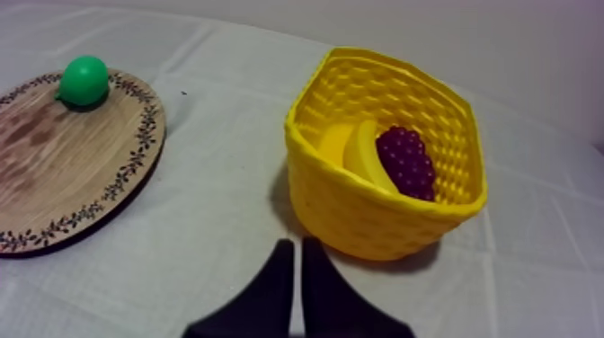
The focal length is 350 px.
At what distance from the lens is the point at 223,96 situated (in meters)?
0.438

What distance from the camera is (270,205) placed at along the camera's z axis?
1.098 feet

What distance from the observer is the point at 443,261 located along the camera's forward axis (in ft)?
1.090

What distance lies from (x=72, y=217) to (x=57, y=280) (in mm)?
60

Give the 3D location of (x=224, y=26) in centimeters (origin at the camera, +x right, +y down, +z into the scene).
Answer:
(-15.9, -26.1, 58.2)

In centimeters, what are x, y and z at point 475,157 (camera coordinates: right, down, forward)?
(15.8, -1.2, 31.4)

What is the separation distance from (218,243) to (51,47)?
0.479 metres

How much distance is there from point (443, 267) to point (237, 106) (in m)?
0.306

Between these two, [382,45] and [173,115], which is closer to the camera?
[173,115]

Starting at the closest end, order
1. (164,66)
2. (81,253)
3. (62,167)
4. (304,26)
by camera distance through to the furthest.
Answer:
1. (81,253)
2. (62,167)
3. (164,66)
4. (304,26)

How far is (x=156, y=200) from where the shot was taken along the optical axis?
1.004 ft

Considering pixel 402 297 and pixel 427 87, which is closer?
pixel 402 297

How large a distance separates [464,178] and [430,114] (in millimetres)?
105

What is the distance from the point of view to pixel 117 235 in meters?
0.271

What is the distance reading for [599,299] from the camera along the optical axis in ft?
1.093

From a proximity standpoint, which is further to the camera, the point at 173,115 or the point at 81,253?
the point at 173,115

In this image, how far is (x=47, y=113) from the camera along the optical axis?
347mm

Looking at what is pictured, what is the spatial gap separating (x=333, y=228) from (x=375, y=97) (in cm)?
19.7

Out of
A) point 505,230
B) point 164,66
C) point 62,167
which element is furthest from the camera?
point 164,66

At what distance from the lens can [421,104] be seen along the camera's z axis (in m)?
0.397

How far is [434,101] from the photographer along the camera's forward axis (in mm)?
388

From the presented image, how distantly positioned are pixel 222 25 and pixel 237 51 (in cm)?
10.4

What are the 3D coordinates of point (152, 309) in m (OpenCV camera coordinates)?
(-0.124, 0.108, 0.236)
